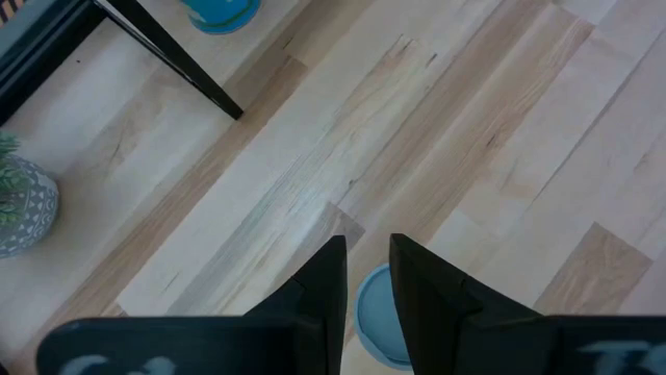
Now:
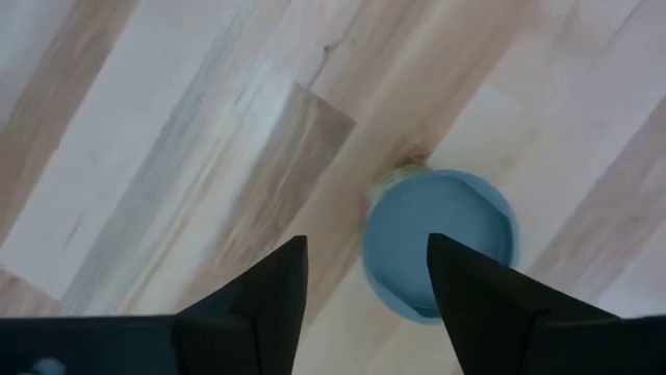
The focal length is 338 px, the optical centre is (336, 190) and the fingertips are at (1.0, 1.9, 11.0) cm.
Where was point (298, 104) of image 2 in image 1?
[329, 215]
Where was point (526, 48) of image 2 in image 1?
[482, 190]
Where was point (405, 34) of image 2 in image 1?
[401, 177]
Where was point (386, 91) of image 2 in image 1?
[387, 211]
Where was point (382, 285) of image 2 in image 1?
[366, 336]
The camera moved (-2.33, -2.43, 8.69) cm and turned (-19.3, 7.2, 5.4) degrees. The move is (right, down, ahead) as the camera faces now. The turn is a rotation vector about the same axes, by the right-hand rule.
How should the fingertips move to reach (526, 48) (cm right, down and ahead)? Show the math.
Match in image 1: (482, 190)
Lens distortion: small
Without the rotation = (482, 190) rotated by (19.3, -7.2, -5.4) degrees = (435, 62)
Shift in x = 435 - 526 = -91 px
Pixels from centre = 435 - 336 = 99 px
Depth = (focal length * move right - pixels from centre * move ahead) / shift = (338 * (-2.33) - 99 * 8.69) / (-91) = (-787.54 - 860.31) / (-91) = -1647.85 / (-91) = 18.1 cm
Right of the camera ~ 10.3 cm
Down from the camera ~ -7.7 cm
Offset = (right, down, depth) - fingertips = (10.3, -7.7, 18.1) - (1.0, 1.9, 11.0) = (9.3, -9.6, 7.1) cm
Between the fingers? no
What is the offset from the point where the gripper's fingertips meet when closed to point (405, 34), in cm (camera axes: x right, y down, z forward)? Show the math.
Match in image 1: (401, 177)
Lens distortion: small
Without the rotation = (401, 177) rotated by (19.3, -7.2, -5.4) degrees = (353, 53)
Shift in x = 353 - 405 = -52 px
Pixels from centre = 353 - 336 = 17 px
Depth = (focal length * move right - pixels from centre * move ahead) / shift = (338 * (-2.33) - 17 * 8.69) / (-52) = (-787.54 - 147.73) / (-52) = -935.27 / (-52) = 18.0 cm
Right of the camera = (x - centre x) * depth / focal length = (405 - 336) * 18.0 / 338 = 3.7 cm
Down from the camera = (y - centre y) * depth / focal length = (34 - 190) * 18.0 / 338 = -8.3 cm
Offset = (right, down, depth) - fingertips = (3.7, -8.3, 18.0) - (1.0, 1.9, 11.0) = (2.7, -10.2, 7.0) cm
Between the fingers? no
